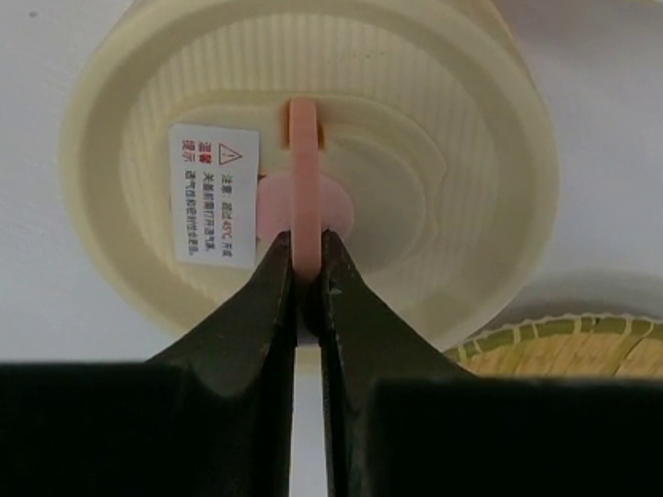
| the small sticker real width | 2.0 centimetres |
| depth reading for the small sticker | 14.1 centimetres |
